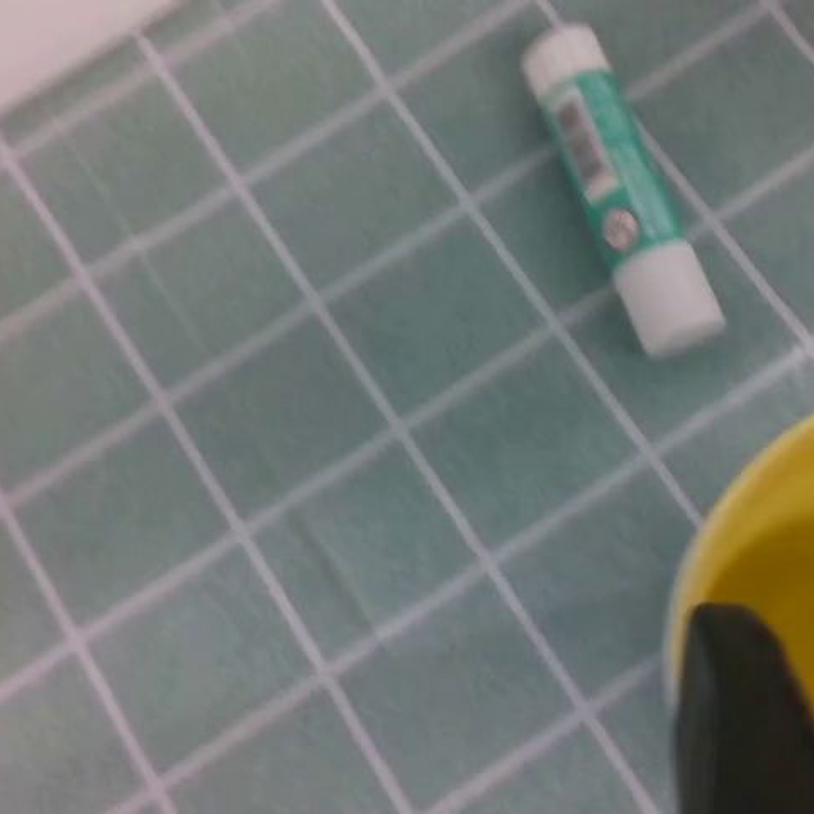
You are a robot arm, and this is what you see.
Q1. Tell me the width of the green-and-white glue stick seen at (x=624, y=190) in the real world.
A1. 2.0 cm

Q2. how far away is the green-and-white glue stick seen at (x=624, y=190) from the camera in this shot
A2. 27.0 cm

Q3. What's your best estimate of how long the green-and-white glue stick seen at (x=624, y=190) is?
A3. 9.5 cm

